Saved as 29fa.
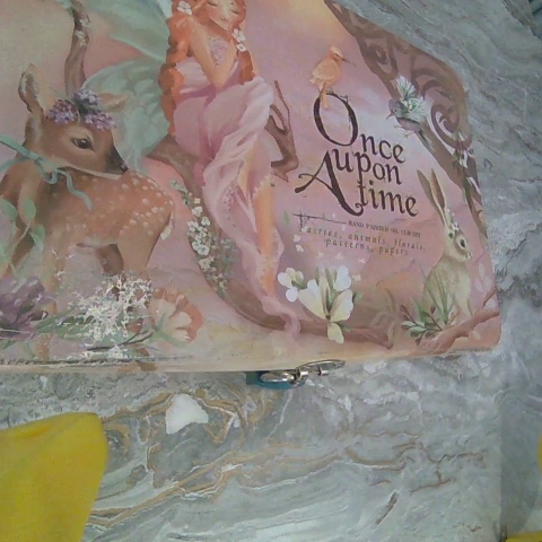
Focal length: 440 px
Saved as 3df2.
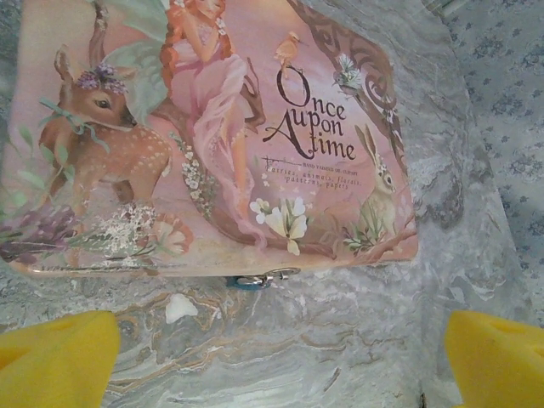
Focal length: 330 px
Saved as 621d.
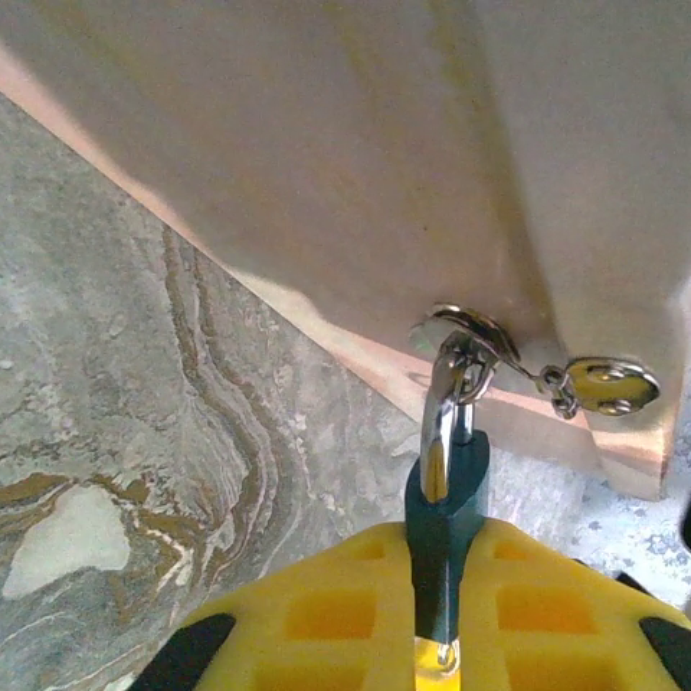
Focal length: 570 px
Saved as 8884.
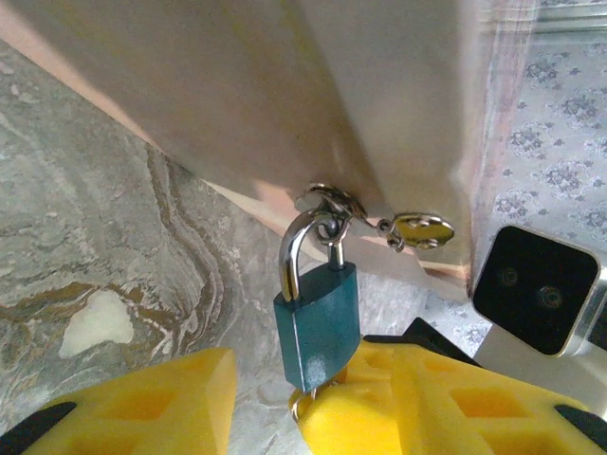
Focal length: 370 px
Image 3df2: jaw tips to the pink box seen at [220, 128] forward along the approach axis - 10 cm
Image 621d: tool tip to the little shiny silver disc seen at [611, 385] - 4 cm
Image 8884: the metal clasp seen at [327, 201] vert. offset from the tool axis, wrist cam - up: 4 cm
